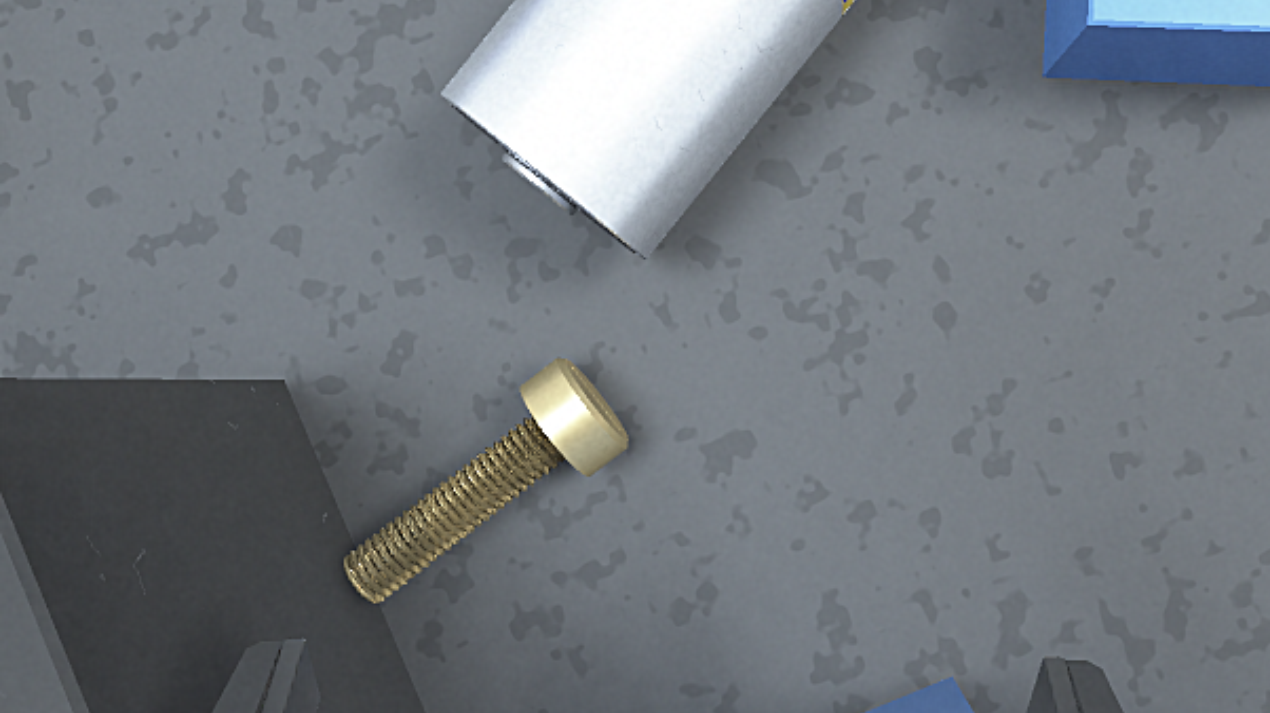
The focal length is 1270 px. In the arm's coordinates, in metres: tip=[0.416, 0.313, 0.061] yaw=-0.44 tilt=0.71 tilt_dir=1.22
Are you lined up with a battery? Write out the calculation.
Battery: pixel (690, 7)
Spot straight below the gripper: (712, 565)
Error right in the image ≈ -0.002 m
Error up in the image ≈ 0.068 m
Image right, in the arm's axes = (cos(yaw), sin(yaw)) = (cos(-0.44), sin(-0.44)) = (0.905, -0.426)
Image up, in the arm's axes = (-sin(yaw), cos(yaw)) = (0.426, 0.905)
Move = error right × image right + error up × image up = -0.002 × (0.905, -0.426) + 0.068 × (0.426, 0.905) = (0.027, 0.062) m
Target = tip + move = (0.416, 0.313) + (0.027, 0.062) = (0.443, 0.375) m
Length of the move = √(0.027² + 0.062²) = 0.068 m
Lined up (within 0.02 m)? 0.068 ≥ 0.02, so no
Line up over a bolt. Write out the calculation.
Bolt: pixel (494, 479)
Spot straight below the gripper: (712, 565)
Error right in the image ≈ -0.027 m
Error up in the image ≈ 0.011 m
Image right, in the arm's axes = (cos(yaw), sin(yaw)) = (cos(-0.44), sin(-0.44)) = (0.905, -0.426)
Image up, in the arm's axes = (-sin(yaw), cos(yaw)) = (0.426, 0.905)
Move = error right × image right + error up × image up = -0.027 × (0.905, -0.426) + 0.011 × (0.426, 0.905) = (-0.020, 0.021) m
Target = tip + move = (0.416, 0.313) + (-0.020, 0.021) = (0.396, 0.334) m
Length of the move = √((-0.020)² + 0.021²) = 0.029 m
Lined up before the move (within 0.02 m)? 0.029 ≥ 0.02, so no
